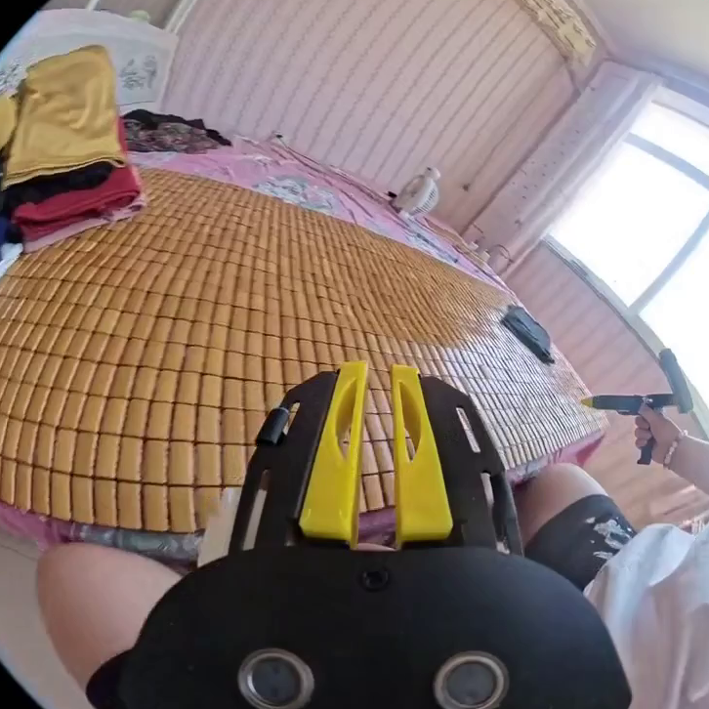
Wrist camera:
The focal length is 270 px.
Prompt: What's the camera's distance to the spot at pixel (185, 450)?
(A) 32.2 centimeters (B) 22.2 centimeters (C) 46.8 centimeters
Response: B

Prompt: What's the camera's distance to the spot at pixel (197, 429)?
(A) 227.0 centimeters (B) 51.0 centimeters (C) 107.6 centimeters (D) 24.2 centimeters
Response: D

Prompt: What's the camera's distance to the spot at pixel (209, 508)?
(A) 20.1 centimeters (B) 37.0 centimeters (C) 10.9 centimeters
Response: A

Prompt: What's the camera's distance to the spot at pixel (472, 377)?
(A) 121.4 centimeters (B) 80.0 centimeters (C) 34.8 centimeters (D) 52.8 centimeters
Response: D

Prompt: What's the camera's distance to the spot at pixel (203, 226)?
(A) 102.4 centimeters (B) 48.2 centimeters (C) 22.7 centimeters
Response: B

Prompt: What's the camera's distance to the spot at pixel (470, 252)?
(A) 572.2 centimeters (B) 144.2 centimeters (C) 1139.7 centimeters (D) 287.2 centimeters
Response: B

